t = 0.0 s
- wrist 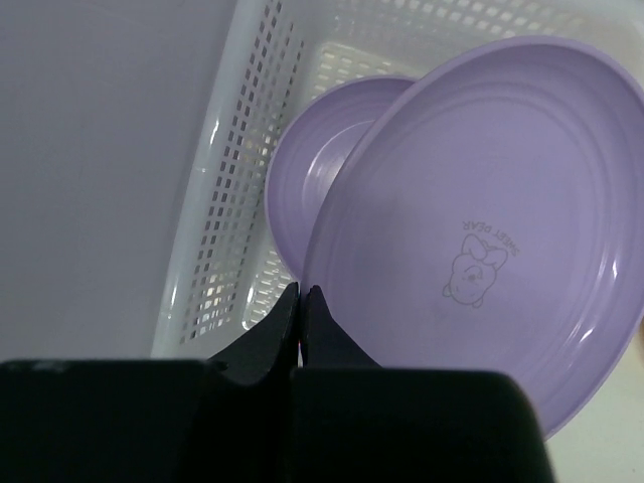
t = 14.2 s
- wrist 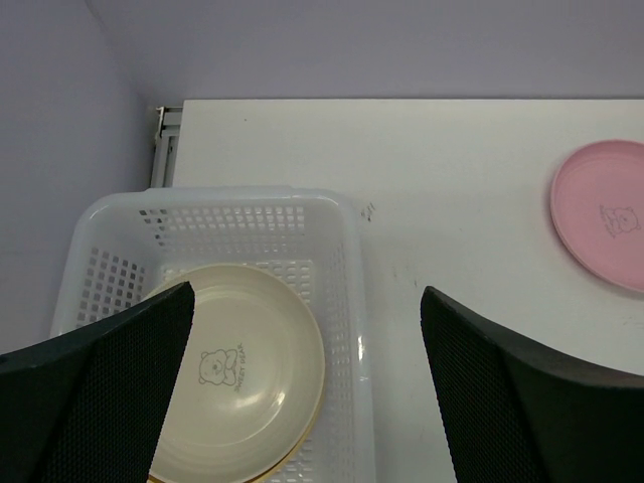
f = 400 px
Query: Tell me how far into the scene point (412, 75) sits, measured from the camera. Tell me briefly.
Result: Point (412, 75) sits 51.5 centimeters from the camera.
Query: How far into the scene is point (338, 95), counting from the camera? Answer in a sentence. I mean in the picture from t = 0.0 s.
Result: Relative to the camera, point (338, 95) sits at a depth of 31.9 centimeters.
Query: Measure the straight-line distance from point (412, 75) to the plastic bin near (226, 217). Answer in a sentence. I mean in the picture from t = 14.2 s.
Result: The actual distance between point (412, 75) and the plastic bin near (226, 217) is close to 31.2 centimeters.
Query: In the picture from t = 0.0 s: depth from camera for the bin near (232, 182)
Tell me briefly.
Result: The scene depth at the bin near (232, 182) is 28.5 centimeters.
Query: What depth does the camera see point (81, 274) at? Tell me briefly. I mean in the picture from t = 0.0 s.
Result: Point (81, 274) sits 18.6 centimeters from the camera.
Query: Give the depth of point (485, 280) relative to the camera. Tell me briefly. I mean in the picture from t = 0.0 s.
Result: From the lens, point (485, 280) is about 18.2 centimeters away.
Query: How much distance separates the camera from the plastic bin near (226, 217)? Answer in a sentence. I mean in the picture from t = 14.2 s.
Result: In camera coordinates, the plastic bin near (226, 217) has a depth of 39.8 centimeters.
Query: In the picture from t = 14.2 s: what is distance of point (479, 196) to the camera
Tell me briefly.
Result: Point (479, 196) is at a depth of 49.1 centimeters.
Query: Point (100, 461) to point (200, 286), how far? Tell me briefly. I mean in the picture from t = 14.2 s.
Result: The Euclidean distance from point (100, 461) to point (200, 286) measures 32.4 centimeters.
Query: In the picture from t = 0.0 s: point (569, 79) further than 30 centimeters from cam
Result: Nope.
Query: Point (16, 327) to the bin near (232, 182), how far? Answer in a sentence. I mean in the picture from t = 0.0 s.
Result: distance from point (16, 327) to the bin near (232, 182) is roughly 16.2 centimeters
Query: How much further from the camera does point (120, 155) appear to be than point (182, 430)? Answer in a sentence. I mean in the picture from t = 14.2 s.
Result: The distance from the camera to point (120, 155) minus the distance to point (182, 430) comes out to 12.2 centimeters.
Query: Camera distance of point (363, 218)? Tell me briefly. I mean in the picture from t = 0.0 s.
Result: From the lens, point (363, 218) is about 14.9 centimeters away.
